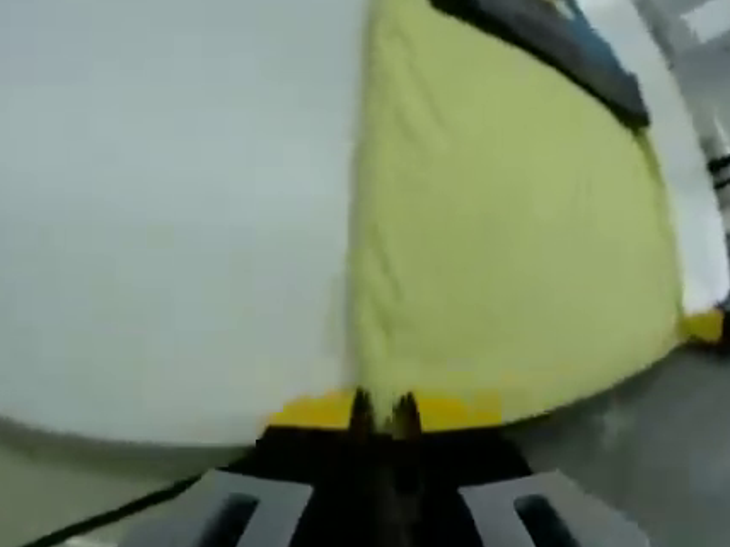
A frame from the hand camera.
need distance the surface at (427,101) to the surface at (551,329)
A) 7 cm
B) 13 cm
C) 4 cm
B) 13 cm
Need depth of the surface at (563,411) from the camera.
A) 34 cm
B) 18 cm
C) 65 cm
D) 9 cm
B) 18 cm
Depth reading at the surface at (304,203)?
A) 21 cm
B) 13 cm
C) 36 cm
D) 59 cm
B) 13 cm
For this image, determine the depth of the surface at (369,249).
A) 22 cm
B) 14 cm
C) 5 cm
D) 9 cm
B) 14 cm
